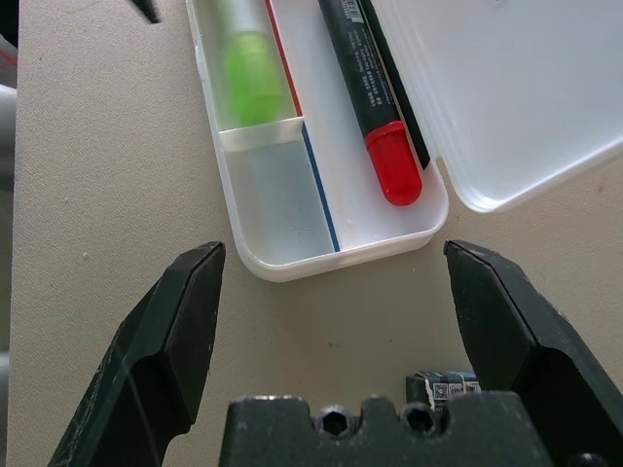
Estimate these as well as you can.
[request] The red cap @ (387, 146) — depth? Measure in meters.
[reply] 0.161 meters.
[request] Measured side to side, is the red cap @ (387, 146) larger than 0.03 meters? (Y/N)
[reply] N.
